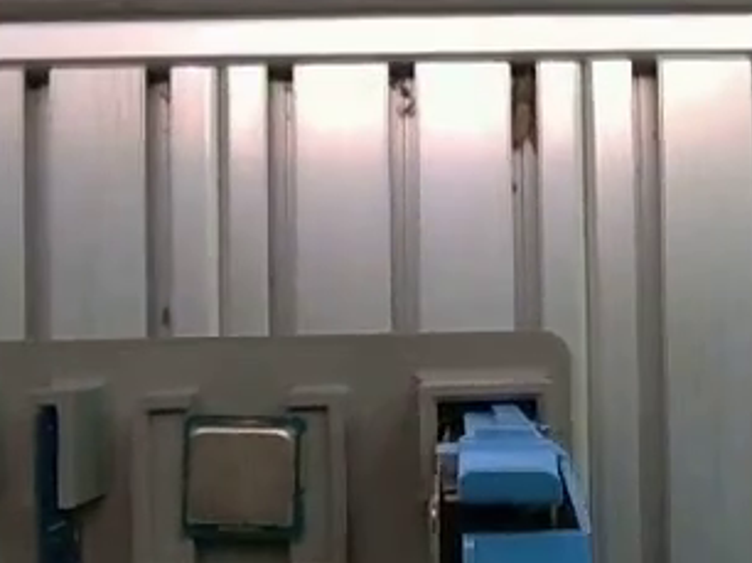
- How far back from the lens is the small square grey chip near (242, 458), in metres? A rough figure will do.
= 0.30
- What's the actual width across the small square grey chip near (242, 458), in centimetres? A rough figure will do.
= 3
